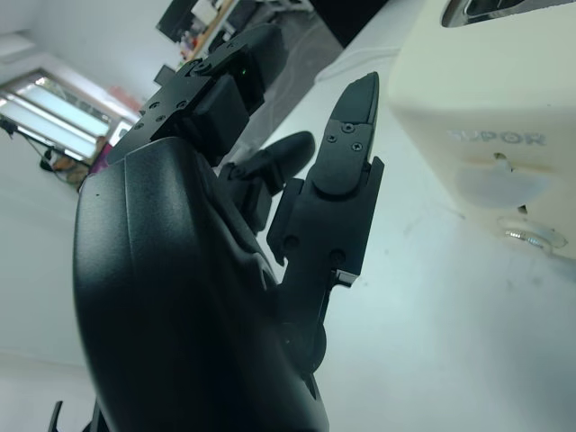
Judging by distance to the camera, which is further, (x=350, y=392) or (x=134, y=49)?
(x=134, y=49)

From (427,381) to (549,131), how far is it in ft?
0.628

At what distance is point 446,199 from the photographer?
246 mm

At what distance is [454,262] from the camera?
221 millimetres

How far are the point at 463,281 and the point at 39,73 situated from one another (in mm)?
4673

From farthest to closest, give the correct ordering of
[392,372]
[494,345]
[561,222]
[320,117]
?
1. [320,117]
2. [392,372]
3. [494,345]
4. [561,222]

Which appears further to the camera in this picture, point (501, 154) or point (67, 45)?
point (67, 45)

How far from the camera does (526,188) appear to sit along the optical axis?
4.89 inches

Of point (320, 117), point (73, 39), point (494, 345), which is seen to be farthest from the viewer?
point (73, 39)

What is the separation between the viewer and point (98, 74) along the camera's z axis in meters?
3.309

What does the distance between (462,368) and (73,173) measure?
2800mm

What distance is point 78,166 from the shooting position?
2.231 m

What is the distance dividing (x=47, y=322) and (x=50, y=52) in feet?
11.205

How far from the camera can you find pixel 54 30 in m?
3.014

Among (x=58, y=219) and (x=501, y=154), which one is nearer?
(x=501, y=154)

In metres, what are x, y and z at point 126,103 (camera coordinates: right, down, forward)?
(-1.929, -1.321, 3.325)

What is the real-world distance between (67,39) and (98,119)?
92.9 cm

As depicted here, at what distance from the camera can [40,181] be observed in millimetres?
2050

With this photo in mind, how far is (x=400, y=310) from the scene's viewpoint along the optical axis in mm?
234

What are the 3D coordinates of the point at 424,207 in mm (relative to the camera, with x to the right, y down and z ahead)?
(139, -1, 258)

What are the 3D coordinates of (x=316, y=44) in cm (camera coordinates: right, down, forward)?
(29.5, -137.5, 223.2)

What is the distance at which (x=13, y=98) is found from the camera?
2777mm

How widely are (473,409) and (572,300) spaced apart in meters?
0.096
